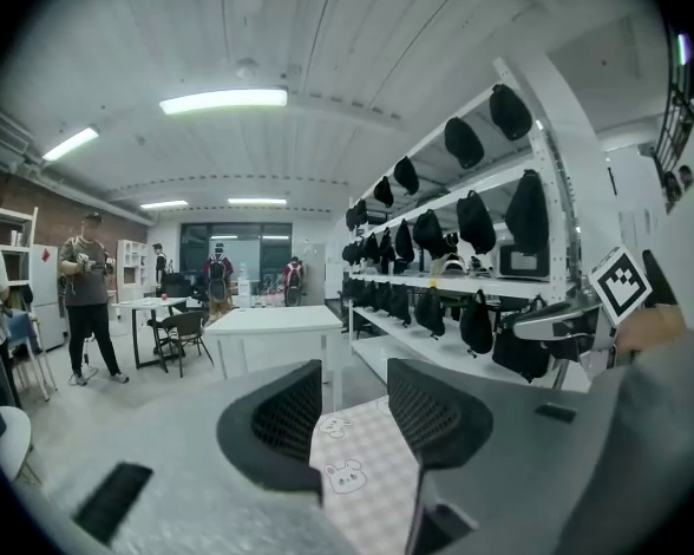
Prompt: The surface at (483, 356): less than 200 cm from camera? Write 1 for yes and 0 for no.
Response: 1

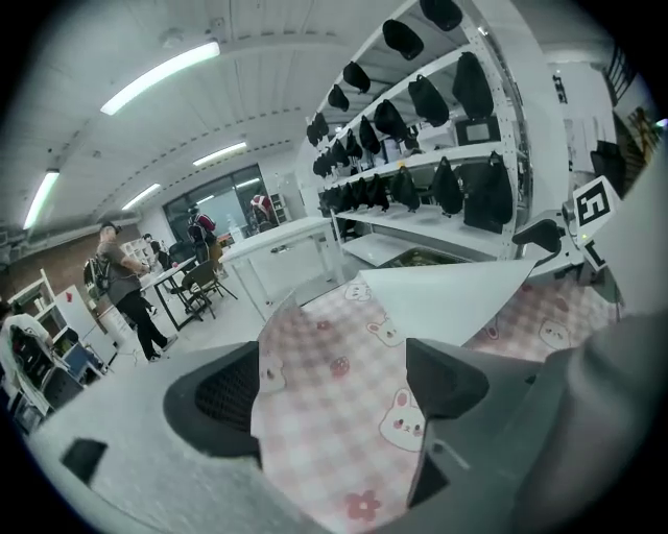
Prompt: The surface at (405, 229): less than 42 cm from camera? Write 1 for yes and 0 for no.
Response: 0

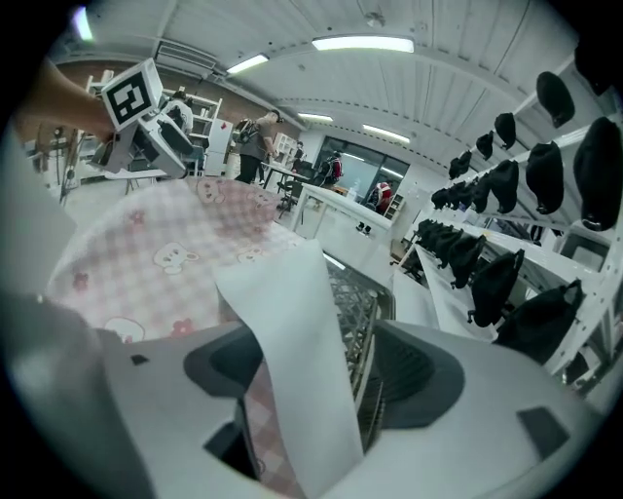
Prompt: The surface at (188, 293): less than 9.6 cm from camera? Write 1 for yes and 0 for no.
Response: 0

